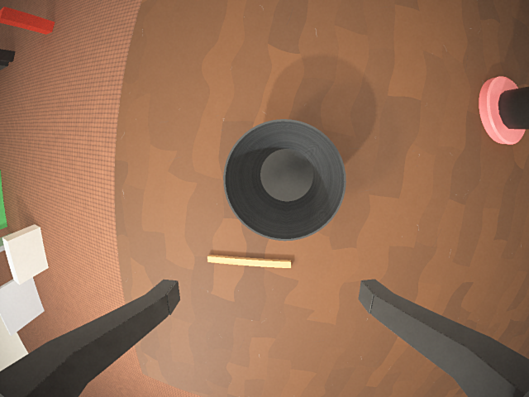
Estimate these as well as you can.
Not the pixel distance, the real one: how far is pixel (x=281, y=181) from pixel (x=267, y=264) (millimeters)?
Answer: about 103 mm
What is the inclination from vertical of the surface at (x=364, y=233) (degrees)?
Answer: about 90°
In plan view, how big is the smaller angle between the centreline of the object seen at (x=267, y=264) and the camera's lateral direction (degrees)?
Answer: about 1°
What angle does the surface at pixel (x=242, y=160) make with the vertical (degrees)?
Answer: about 29°
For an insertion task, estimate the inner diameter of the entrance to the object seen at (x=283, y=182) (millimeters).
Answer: about 111 mm
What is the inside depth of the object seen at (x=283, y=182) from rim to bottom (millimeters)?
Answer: about 48 mm
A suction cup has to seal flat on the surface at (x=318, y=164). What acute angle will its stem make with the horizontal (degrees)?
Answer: about 34°
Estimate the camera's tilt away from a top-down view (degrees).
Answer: about 15°
